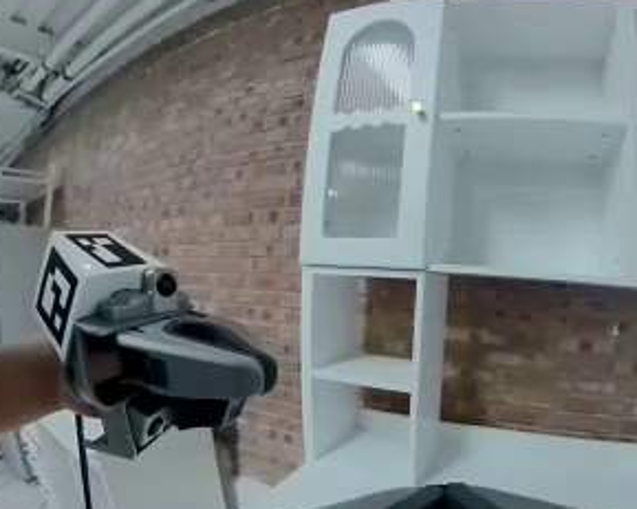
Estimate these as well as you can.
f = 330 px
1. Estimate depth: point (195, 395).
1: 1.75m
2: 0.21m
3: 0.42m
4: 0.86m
2
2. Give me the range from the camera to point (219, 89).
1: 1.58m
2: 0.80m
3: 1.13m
1
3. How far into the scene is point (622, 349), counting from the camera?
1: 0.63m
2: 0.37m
1
